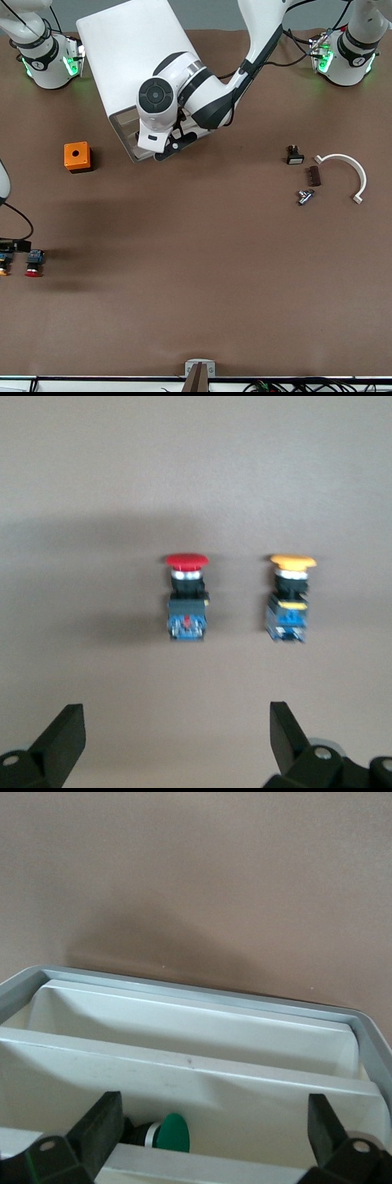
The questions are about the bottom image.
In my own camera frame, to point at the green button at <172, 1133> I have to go down.
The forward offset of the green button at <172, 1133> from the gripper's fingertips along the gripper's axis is 3.7 centimetres.
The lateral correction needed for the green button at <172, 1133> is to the left.
